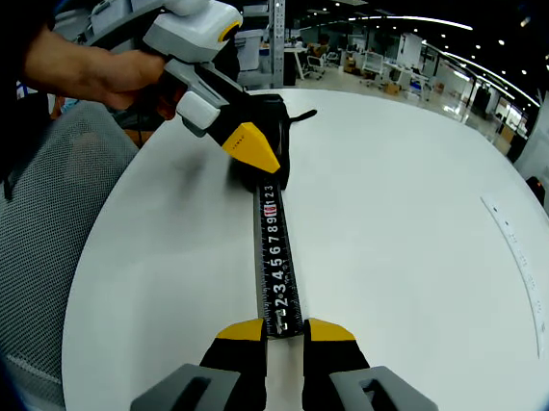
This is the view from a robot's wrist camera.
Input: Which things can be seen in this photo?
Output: The photo shows a white table, a tape measure, gripper fingers, a hand holding a device, a mesh chair, a white marked strip and an office area in the background.
Input: What's the z-distance of the spot at (x=266, y=118) from the camera, in metres?
Output: approximately 0.174 meters
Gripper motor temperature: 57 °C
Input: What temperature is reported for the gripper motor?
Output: The reported gripper motor temperature is 57 °C.
Input: depth check: the point at (x=185, y=91) vs the point at (x=152, y=224), which is farther
Output: the point at (x=152, y=224)
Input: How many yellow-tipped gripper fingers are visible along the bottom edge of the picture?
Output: Two fingers.
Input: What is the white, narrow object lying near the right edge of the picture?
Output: It is a thin white strip with small markings along it, resembling a ruler.
